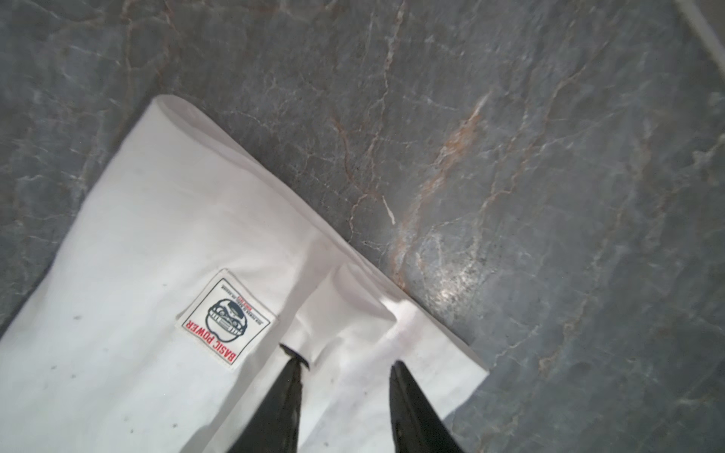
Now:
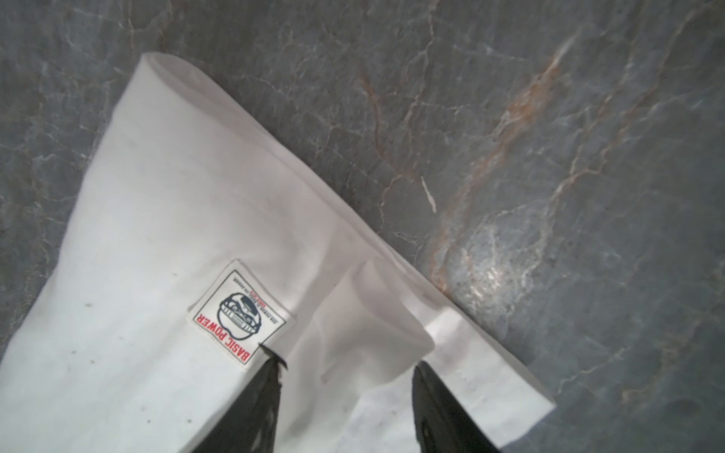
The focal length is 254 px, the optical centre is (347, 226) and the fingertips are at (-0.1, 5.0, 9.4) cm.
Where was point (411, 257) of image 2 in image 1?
[376, 261]
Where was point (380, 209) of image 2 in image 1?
[350, 222]
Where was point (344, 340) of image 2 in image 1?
[325, 334]
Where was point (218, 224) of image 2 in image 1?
[209, 237]
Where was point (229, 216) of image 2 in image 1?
[219, 231]
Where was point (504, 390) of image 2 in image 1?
[450, 363]
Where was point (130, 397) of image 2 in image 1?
[112, 408]
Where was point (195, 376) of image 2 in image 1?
[182, 380]
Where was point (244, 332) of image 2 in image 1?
[230, 334]
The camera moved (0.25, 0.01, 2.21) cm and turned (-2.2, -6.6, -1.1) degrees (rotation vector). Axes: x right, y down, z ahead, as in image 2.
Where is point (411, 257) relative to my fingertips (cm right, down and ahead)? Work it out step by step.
Match in image 1: (376, 261)
Lens distortion: small
With the camera's turn undone = (376, 261) rotated by (2.2, 6.6, 1.1) degrees = (405, 253)
Disparity in x = 405 − 411 = -6 px, too small to triangulate
Depth ≈ 11.4 cm
Right of the camera = (x − centre x) × depth ÷ focal length = (411 − 347) × 11.4 ÷ 254 = 2.9 cm
Down from the camera = (y − centre y) × depth ÷ focal length = (257 − 226) × 11.4 ÷ 254 = 1.4 cm
From the fingertips = (right, down, depth) − fingertips = (2.9, 1.4, 11.4) − (-0.1, 5.0, 9.4) = (3.0, -3.6, 2.0) cm
If I closed now, would that point be between the fingertips? no
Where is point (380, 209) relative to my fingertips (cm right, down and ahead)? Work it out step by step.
Match in image 1: (350, 222)
Lens distortion: small
With the camera's turn undone = (350, 222) rotated by (2.2, 6.6, 1.1) degrees = (380, 212)
Disparity in y = 212 − 209 = 3 px, too small to triangulate
Depth ≈ 11.1 cm
Right of the camera = (x − centre x) × depth ÷ focal length = (380 − 347) × 11.1 ÷ 254 = 1.4 cm
Down from the camera = (y − centre y) × depth ÷ focal length = (209 − 226) × 11.1 ÷ 254 = -0.7 cm
From the fingertips = (right, down, depth) − fingertips = (1.4, -0.7, 11.1) − (-0.1, 5.0, 9.4) = (1.5, -5.7, 1.7) cm
If I closed now, would that point be between the fingertips? no
